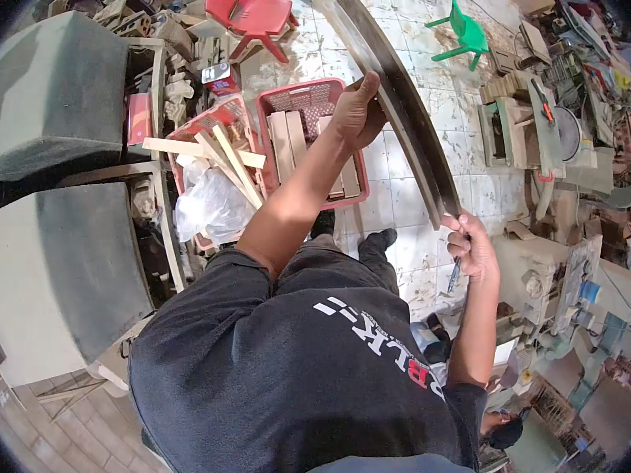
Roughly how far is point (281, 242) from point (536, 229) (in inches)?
86.77

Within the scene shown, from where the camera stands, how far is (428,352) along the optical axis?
126.8 centimetres

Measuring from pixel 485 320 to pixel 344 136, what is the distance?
1.326ft

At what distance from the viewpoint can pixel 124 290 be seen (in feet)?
1.772

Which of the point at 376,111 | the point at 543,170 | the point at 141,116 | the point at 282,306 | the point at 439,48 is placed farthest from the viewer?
the point at 439,48

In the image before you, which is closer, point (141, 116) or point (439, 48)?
point (141, 116)

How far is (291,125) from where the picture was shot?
110.8 centimetres

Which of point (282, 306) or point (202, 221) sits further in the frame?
point (202, 221)

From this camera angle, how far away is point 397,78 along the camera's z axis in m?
0.290

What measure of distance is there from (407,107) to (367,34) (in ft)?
0.450

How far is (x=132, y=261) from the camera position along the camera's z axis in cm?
60.7

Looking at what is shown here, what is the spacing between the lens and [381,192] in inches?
55.08

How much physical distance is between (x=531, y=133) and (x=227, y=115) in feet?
5.542

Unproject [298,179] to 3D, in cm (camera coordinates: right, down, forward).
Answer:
(-2.5, -8.6, 35.8)

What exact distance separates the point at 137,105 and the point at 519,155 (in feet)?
6.507

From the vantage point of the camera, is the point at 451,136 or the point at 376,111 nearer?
the point at 376,111

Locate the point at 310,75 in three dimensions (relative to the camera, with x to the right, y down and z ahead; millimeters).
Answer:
(-33, -988, 1252)

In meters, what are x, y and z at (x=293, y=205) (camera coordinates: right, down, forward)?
(-0.033, -0.047, 0.365)

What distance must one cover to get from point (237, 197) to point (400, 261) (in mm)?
1112

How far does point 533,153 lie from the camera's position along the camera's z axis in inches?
39.21

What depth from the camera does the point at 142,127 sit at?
0.671 m

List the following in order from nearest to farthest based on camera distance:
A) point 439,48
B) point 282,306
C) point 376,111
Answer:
1. point 282,306
2. point 376,111
3. point 439,48

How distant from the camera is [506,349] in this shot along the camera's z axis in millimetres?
1044
